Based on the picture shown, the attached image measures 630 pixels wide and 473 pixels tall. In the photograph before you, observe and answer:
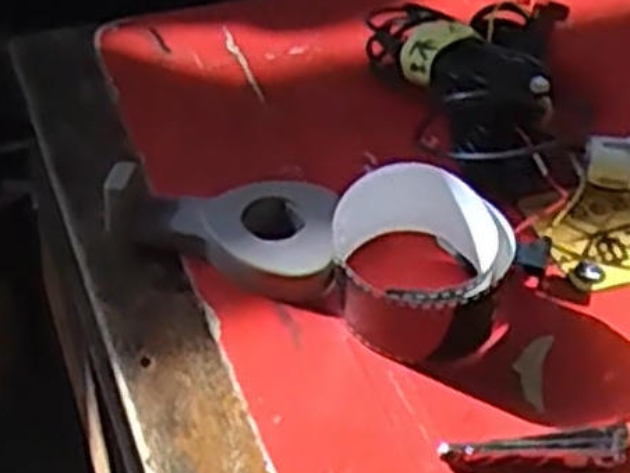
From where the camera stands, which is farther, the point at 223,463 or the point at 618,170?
the point at 618,170

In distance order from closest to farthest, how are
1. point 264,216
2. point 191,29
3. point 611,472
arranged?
point 611,472 → point 264,216 → point 191,29

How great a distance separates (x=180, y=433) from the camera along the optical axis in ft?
1.202

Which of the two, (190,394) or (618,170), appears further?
(618,170)

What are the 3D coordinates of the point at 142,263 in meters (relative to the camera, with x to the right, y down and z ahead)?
(-0.069, 0.011, 0.426)

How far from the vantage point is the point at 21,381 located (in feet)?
4.456

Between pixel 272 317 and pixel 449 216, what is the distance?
76 mm

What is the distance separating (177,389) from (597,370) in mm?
151

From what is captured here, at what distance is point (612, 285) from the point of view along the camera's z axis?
42.6 cm

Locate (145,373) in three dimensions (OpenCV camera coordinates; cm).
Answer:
(-6.1, 4.9, 38.4)

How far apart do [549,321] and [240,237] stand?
122 mm

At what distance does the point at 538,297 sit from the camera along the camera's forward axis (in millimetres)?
417

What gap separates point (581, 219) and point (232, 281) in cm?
15.0

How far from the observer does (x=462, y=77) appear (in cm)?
46.9

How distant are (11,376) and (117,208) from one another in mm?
996

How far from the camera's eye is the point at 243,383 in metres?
0.380

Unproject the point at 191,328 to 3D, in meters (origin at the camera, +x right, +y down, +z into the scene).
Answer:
(-0.047, 0.035, 0.402)

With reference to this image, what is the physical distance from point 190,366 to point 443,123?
16.1cm

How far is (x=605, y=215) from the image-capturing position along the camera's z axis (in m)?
0.454

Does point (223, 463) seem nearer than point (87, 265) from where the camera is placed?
Yes

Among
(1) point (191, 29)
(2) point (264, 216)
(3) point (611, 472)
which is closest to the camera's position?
(3) point (611, 472)

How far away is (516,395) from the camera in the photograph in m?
0.382

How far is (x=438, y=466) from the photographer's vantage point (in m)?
0.356
